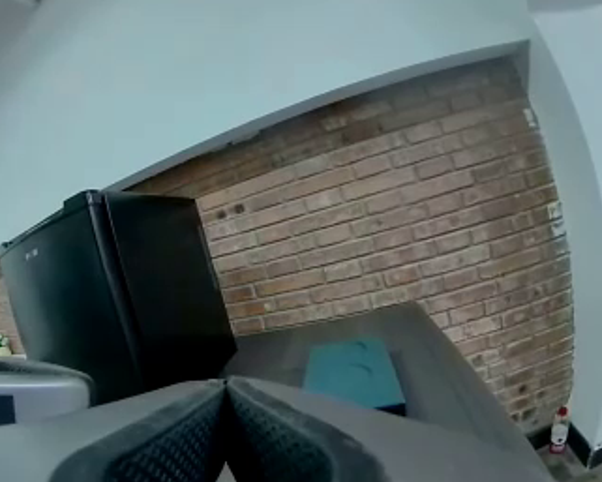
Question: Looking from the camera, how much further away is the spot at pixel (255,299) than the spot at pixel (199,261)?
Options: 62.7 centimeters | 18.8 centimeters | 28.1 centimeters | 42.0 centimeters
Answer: 28.1 centimeters

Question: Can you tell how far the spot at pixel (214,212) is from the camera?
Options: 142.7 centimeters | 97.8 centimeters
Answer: 97.8 centimeters

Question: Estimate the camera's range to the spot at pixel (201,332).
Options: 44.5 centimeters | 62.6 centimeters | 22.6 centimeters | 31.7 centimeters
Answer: 62.6 centimeters

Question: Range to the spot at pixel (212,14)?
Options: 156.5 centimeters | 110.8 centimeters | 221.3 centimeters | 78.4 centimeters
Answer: 78.4 centimeters

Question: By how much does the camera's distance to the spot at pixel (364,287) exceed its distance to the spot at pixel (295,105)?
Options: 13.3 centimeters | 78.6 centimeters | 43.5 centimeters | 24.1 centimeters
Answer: 13.3 centimeters

